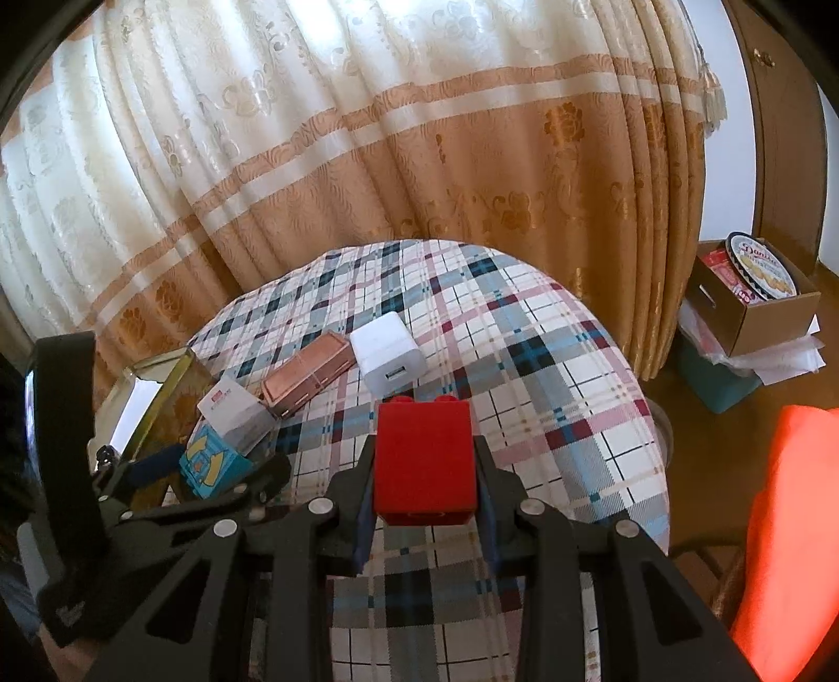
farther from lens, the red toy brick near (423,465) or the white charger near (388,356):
white charger
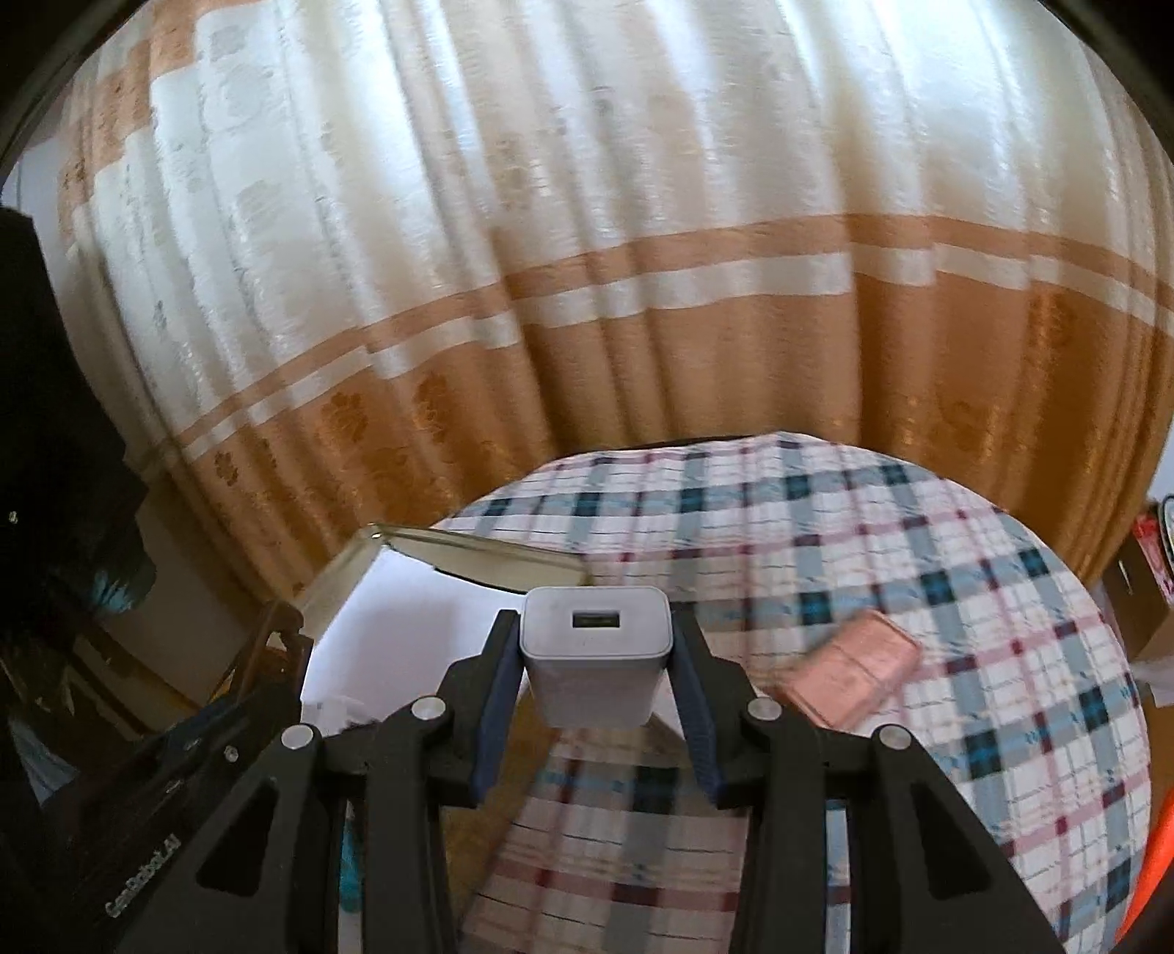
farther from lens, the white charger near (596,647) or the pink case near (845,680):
pink case
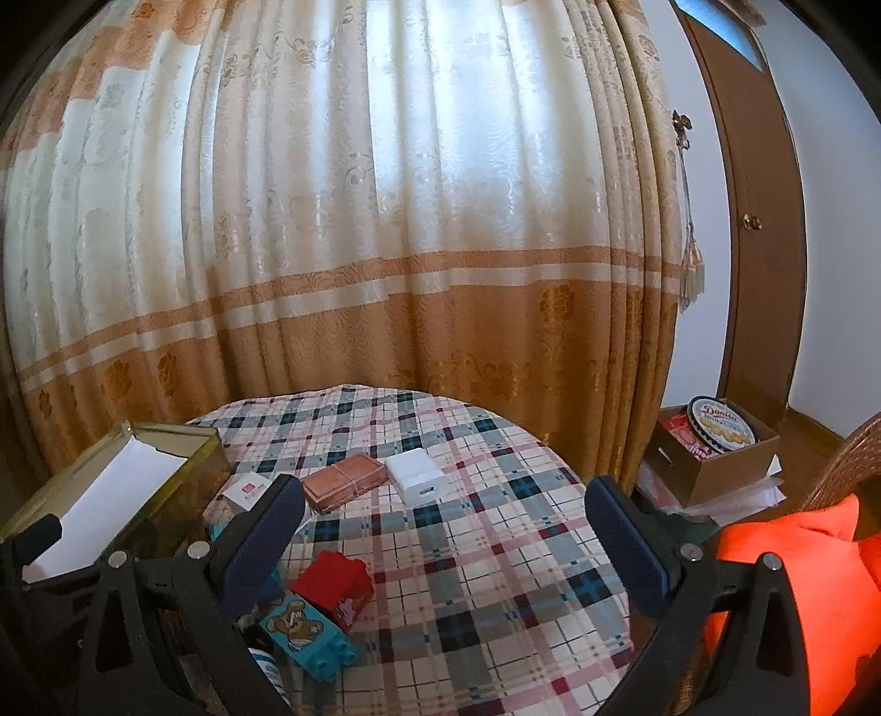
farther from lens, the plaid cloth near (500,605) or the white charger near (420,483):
white charger
